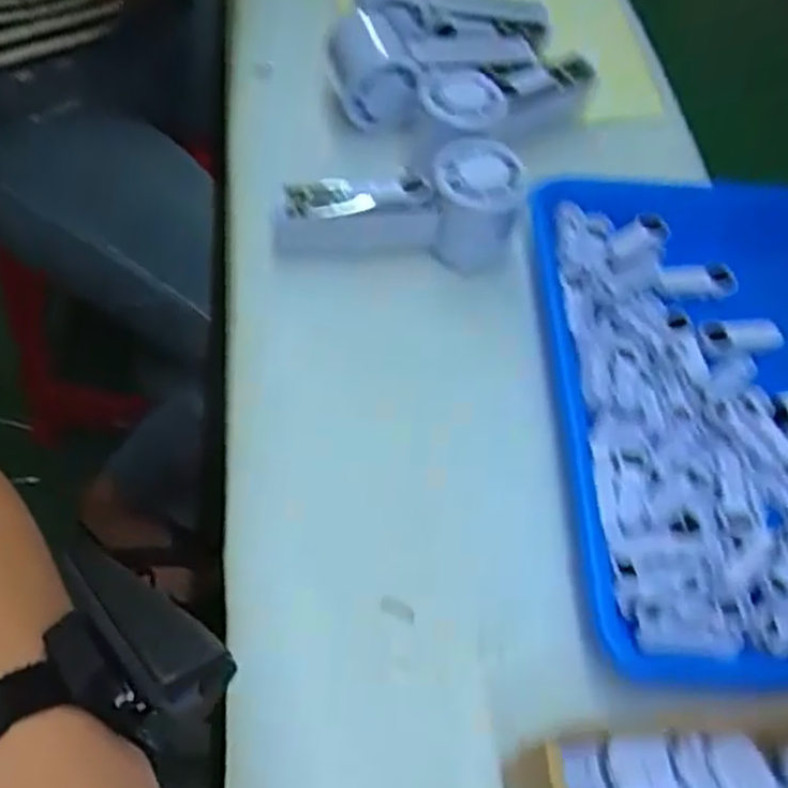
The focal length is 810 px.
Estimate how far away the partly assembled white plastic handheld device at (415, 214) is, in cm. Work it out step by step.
Opposite edges: (284, 187), (521, 211)
Physical span ≈ 14.7 cm
Span in the image = √((521 − 284)² + (211 − 187)²) = 238 px
Distance = focal length × physical span / span in the image = 810 × 14.7 / 238 = 50.0 cm
